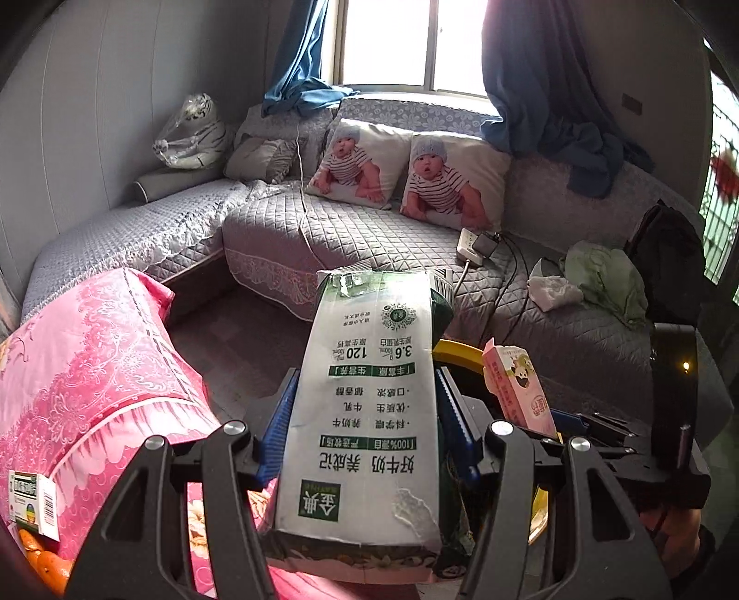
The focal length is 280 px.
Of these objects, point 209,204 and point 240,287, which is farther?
point 240,287

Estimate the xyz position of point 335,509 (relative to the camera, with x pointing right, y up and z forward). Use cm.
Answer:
(-1.1, -6.5, 7.0)

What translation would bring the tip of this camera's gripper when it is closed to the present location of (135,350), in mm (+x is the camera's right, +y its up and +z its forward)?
(-287, -27, 124)

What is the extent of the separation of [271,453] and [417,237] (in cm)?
82.0

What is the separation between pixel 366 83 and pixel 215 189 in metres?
1.21

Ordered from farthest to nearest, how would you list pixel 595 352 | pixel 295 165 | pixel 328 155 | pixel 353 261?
pixel 295 165 → pixel 328 155 → pixel 353 261 → pixel 595 352

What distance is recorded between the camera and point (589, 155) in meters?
0.72

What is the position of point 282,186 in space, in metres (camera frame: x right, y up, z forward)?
(-0.426, 0.558, 1.271)

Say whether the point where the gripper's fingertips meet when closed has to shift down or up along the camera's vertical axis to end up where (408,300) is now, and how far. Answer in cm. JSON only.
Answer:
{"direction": "up", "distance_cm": 3.4}

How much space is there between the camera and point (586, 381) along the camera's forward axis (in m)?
0.51

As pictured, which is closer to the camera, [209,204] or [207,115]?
[209,204]

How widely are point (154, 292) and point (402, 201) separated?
35.92 inches

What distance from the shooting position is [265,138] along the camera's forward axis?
1381mm

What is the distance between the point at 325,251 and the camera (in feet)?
2.47

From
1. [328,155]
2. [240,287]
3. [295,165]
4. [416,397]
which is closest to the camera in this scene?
[416,397]

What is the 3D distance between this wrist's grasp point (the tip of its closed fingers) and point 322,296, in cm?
4.3

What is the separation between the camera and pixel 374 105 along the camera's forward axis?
1154mm

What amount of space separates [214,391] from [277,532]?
94.0 cm

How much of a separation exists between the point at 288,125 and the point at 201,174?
61.1cm

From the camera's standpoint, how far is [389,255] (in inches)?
28.11

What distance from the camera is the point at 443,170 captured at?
91.4 cm

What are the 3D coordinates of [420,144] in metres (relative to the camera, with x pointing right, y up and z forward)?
(0.197, 0.603, 0.973)

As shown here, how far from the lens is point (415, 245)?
2.565 ft

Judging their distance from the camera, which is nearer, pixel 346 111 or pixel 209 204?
pixel 209 204

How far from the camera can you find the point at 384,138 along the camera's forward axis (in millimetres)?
1026

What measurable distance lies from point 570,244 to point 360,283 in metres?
1.09

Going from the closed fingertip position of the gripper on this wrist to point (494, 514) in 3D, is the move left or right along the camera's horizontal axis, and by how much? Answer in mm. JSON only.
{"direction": "right", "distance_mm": 28}
